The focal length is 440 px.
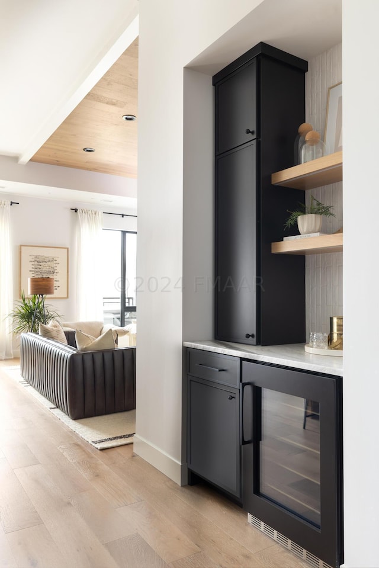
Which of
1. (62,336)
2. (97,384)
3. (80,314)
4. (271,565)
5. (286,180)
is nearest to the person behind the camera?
(271,565)

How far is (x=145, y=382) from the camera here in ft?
9.88

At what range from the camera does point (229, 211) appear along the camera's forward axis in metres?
2.62

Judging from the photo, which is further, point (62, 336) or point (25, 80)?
point (62, 336)

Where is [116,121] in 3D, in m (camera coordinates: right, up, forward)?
(-0.89, 1.98, 5.30)

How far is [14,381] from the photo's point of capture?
556cm

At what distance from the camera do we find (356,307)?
159cm

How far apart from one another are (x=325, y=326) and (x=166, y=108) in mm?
1698

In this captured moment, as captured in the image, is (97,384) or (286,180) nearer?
(286,180)

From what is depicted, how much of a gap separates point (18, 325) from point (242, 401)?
618cm

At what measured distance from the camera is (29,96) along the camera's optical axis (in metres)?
4.68

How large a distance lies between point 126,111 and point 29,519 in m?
4.27

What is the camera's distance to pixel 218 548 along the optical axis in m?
1.92

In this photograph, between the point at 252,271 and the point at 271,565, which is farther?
the point at 252,271

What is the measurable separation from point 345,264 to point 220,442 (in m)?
1.21

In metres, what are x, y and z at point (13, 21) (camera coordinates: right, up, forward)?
(-1.36, 2.04, 3.39)

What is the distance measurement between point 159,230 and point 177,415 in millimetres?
1181

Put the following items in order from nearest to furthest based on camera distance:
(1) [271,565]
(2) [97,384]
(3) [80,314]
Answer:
(1) [271,565] → (2) [97,384] → (3) [80,314]

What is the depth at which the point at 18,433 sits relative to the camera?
11.5ft

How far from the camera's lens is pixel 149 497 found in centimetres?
241

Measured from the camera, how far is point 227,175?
2.65 meters

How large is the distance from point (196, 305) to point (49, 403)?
2.56 m

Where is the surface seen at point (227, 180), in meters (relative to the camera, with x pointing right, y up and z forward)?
(0.23, 0.63, 2.64)
